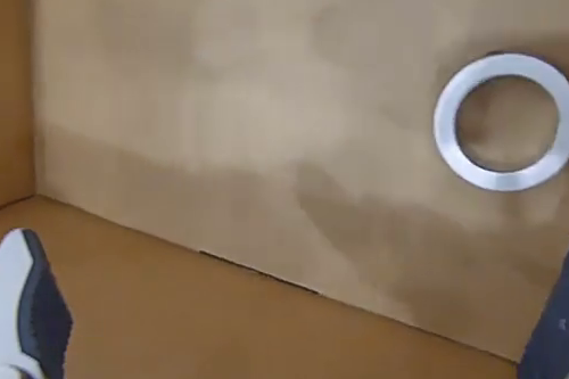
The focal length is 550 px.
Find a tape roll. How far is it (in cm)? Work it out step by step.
Pixel: (525, 66)
Endpoints: (508, 54), (508, 190)
Apparent span = 190 − 54 = 136 px
True span ≈ 5.0 cm
Depth = focal length × true span ÷ apparent span = 550 × 5.0 ÷ 136 = 20.2 cm
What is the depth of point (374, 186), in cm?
23.4
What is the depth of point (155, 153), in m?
0.27
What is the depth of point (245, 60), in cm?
23.8
